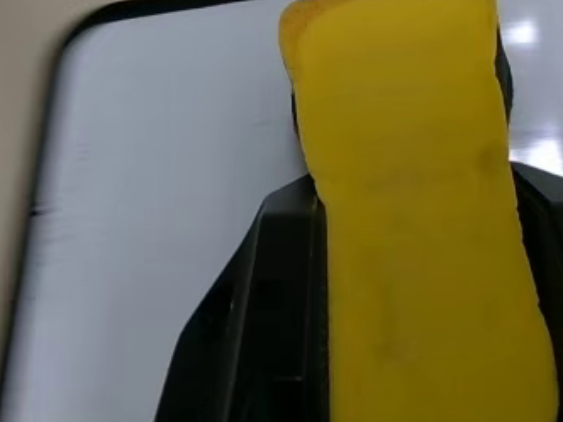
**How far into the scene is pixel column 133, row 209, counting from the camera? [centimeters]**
The camera is 11.8 centimeters from pixel column 133, row 209.

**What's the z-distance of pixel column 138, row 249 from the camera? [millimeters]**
Maybe 116 millimeters.

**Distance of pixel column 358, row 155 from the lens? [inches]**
The camera is 3.5 inches from pixel column 358, row 155.

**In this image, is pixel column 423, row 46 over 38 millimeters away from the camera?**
Yes.

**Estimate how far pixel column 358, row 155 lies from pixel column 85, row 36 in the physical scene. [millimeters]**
Roughly 71 millimeters.

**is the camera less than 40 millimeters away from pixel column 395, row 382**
No.

